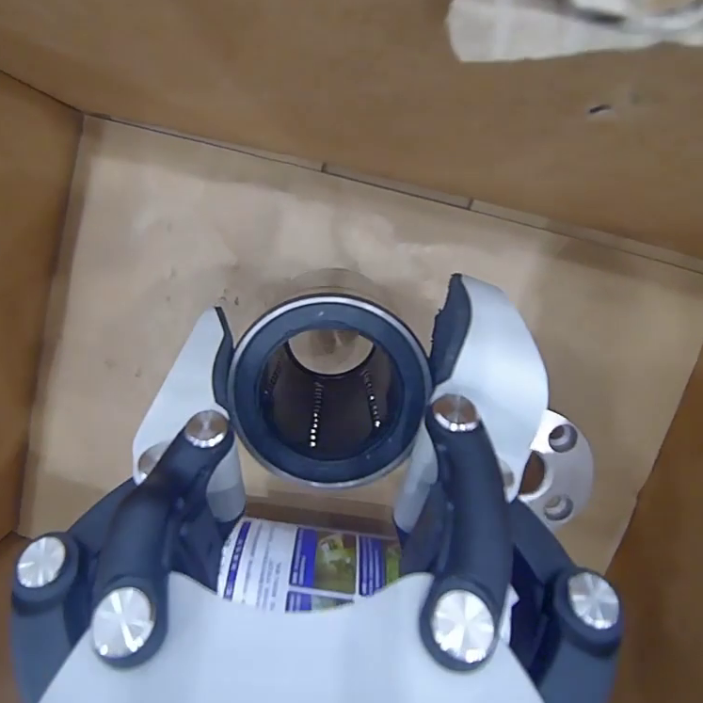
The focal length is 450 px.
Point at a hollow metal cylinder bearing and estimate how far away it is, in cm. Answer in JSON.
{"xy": [326, 357], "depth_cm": 19.9}
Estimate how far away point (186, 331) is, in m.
0.209
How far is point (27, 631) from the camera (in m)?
0.064
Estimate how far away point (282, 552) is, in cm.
17.3
